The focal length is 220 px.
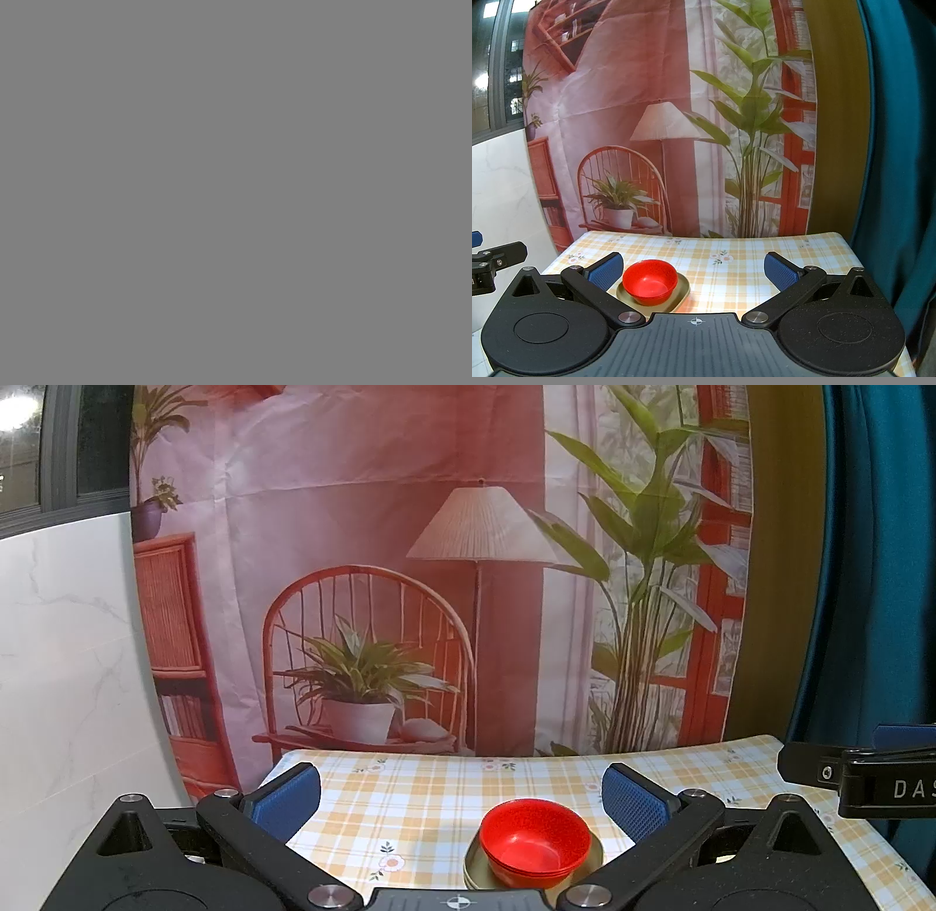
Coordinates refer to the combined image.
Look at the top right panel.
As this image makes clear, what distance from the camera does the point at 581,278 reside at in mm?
76

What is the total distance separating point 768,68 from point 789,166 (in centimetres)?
32.8

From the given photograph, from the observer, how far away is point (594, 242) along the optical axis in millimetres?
754

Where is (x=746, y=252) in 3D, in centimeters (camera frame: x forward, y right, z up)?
(65.2, 15.5, -15.3)

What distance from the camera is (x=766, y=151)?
65.6 cm

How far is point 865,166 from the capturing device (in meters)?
0.606

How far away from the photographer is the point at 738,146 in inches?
26.33

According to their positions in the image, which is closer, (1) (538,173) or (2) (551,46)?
(2) (551,46)

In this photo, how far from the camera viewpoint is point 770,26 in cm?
48.3

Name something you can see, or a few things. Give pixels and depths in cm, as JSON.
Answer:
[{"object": "checked tablecloth", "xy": [733, 273], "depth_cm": 57.0}, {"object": "plate", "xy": [682, 290], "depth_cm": 48.5}, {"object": "bowls", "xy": [650, 281], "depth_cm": 51.1}]

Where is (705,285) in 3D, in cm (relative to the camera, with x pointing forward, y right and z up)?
(53.2, 2.5, -21.4)

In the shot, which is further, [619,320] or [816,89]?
[816,89]

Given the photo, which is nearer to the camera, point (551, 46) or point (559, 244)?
point (551, 46)

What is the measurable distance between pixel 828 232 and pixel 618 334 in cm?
83.0

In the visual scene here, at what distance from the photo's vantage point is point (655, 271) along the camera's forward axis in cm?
51.5

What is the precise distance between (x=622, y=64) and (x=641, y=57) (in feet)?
0.253

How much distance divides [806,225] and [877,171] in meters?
0.342

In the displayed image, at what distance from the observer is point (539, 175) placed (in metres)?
0.898
